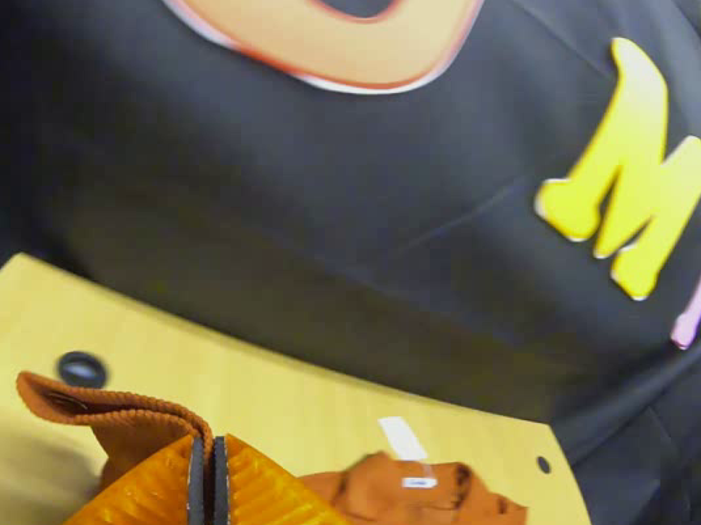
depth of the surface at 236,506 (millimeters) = 87
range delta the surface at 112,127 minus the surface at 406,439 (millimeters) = -195
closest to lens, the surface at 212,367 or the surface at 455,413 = surface at 212,367
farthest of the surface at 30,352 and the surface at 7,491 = surface at 30,352
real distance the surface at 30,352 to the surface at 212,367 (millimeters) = 195
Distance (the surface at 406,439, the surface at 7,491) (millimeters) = 448
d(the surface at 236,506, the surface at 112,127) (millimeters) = 345
